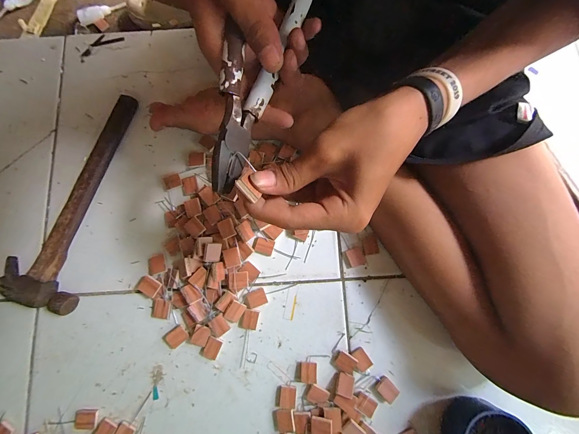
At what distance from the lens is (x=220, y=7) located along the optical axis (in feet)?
0.622

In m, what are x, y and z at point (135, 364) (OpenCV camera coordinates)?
(-0.194, 0.185, 0.346)

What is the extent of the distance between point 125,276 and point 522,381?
45.5 cm

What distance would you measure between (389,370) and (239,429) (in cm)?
19.6

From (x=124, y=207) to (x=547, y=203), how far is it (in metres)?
0.491

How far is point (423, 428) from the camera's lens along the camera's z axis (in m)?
0.335

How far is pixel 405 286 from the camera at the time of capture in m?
0.362

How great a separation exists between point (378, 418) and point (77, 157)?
0.527 meters

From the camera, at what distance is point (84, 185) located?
36.3cm

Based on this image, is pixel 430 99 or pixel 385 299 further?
pixel 385 299

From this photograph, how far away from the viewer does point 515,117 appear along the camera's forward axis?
27.7 centimetres

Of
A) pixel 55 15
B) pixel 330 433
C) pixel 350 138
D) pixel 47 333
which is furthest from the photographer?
pixel 55 15

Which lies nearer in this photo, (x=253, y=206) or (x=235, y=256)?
(x=253, y=206)

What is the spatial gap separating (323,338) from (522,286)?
21.6 cm

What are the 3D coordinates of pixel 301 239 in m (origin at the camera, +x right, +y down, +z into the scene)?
(0.016, 0.030, 0.372)

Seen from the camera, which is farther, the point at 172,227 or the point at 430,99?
the point at 172,227

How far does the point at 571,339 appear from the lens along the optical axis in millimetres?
246

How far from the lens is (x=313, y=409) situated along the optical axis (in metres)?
0.333

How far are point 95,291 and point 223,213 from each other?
0.641 ft

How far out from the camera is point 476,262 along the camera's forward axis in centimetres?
28.6

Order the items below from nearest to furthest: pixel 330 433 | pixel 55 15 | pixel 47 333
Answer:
pixel 330 433
pixel 47 333
pixel 55 15

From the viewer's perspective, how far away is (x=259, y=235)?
373mm

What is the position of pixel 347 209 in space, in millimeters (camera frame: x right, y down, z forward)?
(39, -5, 188)
